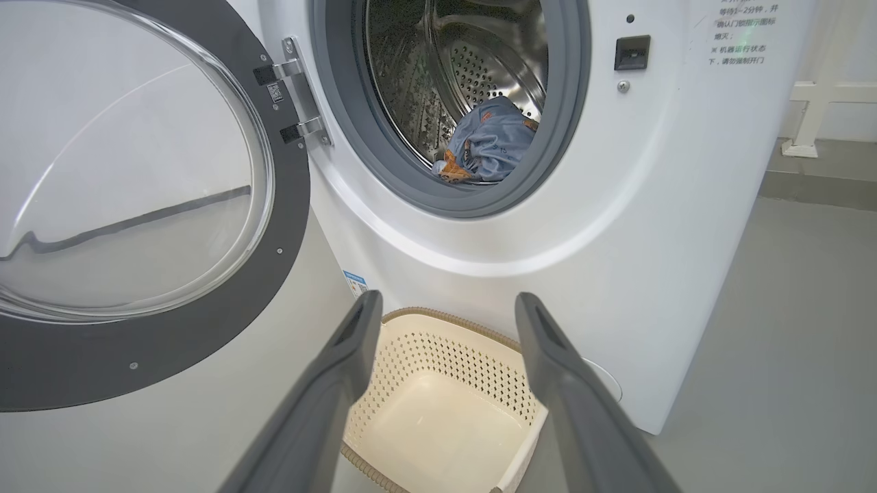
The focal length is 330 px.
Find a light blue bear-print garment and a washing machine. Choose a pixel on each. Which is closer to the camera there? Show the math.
Light blue bear-print garment: at (495, 132), depth: about 44.4 cm
Washing machine: at (227, 134), depth: about 40.3 cm
Compare the depths: 40.3 < 44.4
Answer: washing machine
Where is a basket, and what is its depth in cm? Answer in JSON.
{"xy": [446, 418], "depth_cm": 50.3}
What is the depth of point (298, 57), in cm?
41.7
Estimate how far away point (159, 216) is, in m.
0.378
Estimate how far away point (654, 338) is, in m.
0.321
